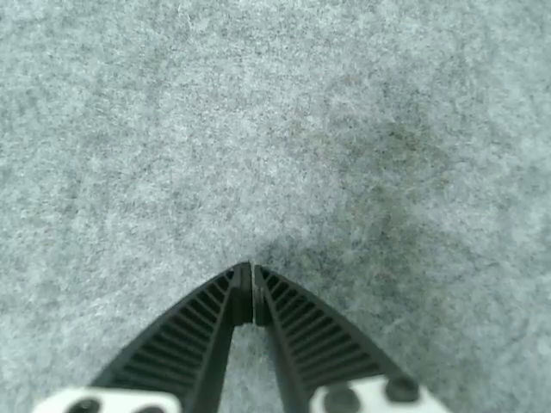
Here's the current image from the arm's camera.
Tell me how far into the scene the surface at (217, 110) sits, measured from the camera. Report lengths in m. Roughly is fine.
Roughly 0.15 m
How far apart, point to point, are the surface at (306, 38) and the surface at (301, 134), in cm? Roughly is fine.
Roughly 4 cm
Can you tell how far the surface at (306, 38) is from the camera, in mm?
Roughly 158 mm
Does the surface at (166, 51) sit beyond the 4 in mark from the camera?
Yes
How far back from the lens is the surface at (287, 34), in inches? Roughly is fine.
Roughly 6 in
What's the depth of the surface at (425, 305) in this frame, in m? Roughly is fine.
Roughly 0.15 m
